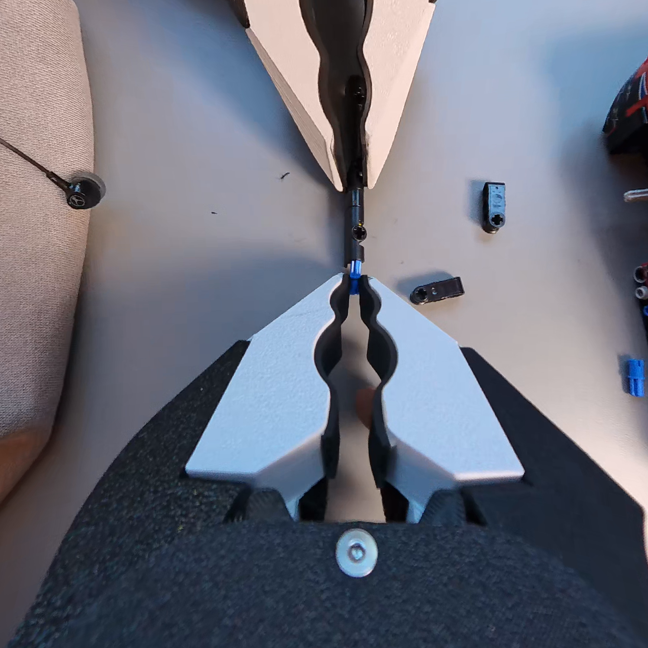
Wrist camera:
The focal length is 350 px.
**i need the depth for the point at [516, 228]
Answer in centimetres.**
15.2 cm.

**What's the depth of the point at [174, 8] in this frame in centimetres?**
18.3 cm.

**How far does the point at [66, 287] lie from the point of view of this shot in centimetres?**
16.3 cm.

**Tell me the distance from the viewpoint to the point at [238, 264]. Answer in centimetres.**
16.6 cm.

**Estimate how far from the lens the point at [367, 367] is. Answer in centimetres.**
15.5 cm.

**What's the distance from my viewpoint to the point at [509, 183] in centimetres?**
15.5 cm.

